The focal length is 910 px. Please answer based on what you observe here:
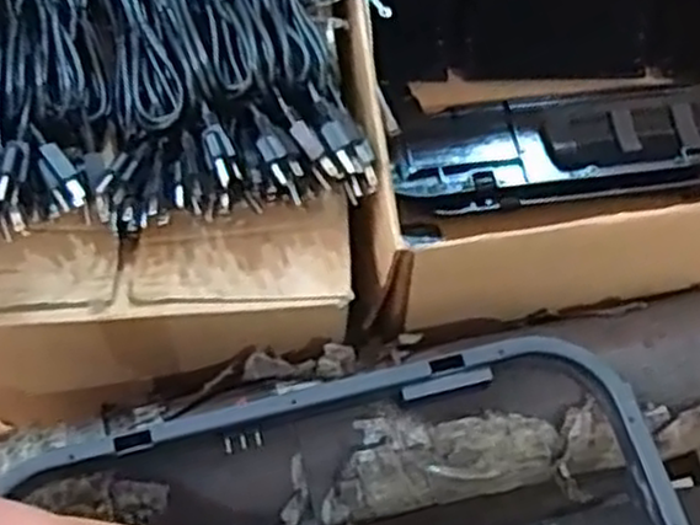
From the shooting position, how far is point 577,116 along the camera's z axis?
3.442ft

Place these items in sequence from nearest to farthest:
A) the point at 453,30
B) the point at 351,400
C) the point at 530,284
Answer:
the point at 351,400 < the point at 530,284 < the point at 453,30

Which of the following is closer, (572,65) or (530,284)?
(530,284)

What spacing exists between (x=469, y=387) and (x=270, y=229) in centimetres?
20.0

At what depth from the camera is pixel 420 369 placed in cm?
68.4

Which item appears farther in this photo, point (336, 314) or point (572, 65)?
point (572, 65)

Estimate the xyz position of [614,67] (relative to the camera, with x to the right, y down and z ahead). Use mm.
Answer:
(314, -232, 1085)

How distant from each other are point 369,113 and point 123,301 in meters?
0.250

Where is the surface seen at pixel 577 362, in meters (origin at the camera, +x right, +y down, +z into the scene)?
(0.172, 0.075, 0.689)

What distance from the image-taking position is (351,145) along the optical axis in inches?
27.08

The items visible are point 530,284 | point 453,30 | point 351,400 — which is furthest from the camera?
point 453,30

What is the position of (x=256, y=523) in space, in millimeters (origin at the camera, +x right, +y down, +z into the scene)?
(-72, 201, 703)

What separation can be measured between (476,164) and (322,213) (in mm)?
325

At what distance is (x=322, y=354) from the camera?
28.41 inches

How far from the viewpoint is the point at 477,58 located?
1.061 metres

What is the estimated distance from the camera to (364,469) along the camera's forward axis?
0.694 m

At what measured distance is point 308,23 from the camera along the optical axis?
29.59 inches

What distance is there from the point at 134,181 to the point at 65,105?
0.084m

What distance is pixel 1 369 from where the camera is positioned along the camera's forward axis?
0.741 m

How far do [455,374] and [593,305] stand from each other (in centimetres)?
16.6

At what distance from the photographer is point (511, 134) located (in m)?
1.032

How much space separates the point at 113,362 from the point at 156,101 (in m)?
0.215

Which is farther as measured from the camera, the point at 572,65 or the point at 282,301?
the point at 572,65
